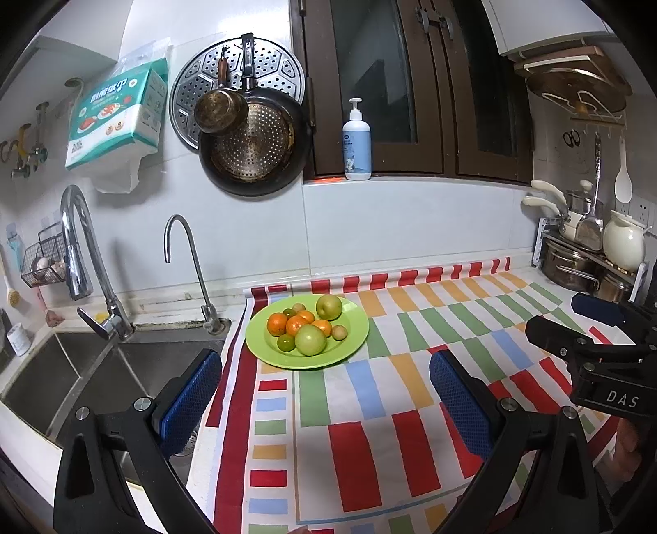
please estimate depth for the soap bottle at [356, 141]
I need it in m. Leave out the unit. 0.470
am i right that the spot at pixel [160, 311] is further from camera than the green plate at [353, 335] Yep
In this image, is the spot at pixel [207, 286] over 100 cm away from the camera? Nope
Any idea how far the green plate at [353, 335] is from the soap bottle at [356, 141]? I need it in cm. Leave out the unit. 38.6
